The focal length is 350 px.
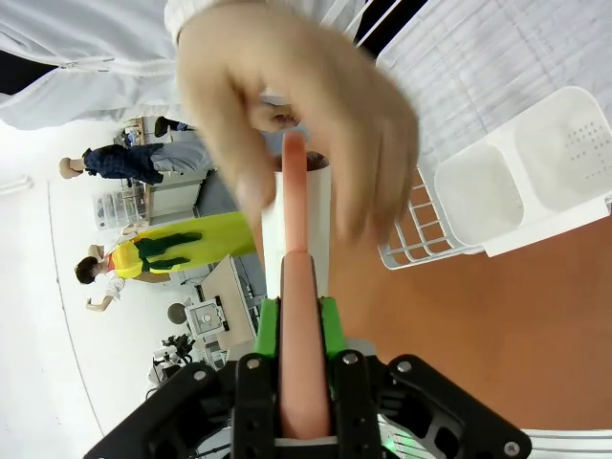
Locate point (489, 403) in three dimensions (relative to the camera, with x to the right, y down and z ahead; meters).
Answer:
(0.271, 0.248, 0.421)

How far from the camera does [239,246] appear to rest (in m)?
3.176

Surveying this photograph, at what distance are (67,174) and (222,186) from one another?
278.2 centimetres

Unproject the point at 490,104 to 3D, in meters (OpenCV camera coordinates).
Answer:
(0.219, -0.156, 0.352)

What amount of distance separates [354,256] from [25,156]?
5.343 m

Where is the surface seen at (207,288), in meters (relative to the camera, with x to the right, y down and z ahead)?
(-0.827, 0.438, 2.773)

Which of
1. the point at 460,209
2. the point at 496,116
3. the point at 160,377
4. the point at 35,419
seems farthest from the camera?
the point at 35,419

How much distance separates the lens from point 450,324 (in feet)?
1.560

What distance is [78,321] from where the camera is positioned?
4.500 m

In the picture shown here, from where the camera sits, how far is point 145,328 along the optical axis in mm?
5030

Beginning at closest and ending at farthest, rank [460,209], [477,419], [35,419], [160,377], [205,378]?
[477,419] < [205,378] < [460,209] < [160,377] < [35,419]

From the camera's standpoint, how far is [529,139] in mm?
201

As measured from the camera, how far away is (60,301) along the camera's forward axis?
4.405m

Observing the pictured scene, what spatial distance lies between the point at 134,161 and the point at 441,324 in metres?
2.515

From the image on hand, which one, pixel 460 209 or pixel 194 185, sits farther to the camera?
pixel 194 185

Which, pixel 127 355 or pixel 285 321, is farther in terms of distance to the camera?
pixel 127 355

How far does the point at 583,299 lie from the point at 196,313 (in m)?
2.536

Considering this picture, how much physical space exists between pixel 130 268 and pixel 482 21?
2.918 meters

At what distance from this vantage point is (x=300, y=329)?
0.397 ft

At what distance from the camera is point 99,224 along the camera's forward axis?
5.017 m

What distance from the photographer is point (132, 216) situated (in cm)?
536.4

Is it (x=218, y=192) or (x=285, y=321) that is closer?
(x=285, y=321)

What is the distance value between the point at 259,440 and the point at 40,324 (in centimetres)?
594.8
